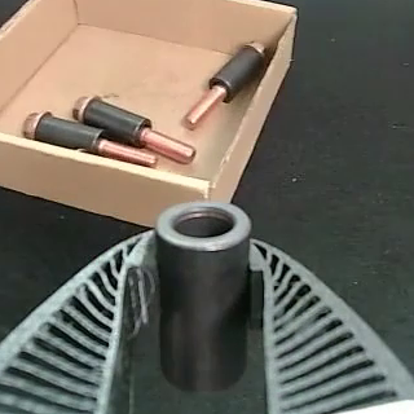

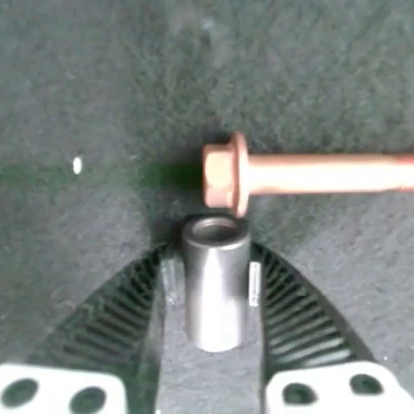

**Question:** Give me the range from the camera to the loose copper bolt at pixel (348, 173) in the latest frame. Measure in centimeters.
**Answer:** Roughly 12.5 cm from the viewpoint.

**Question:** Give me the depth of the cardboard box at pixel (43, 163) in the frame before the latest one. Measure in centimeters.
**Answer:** 28.6 cm from the camera.

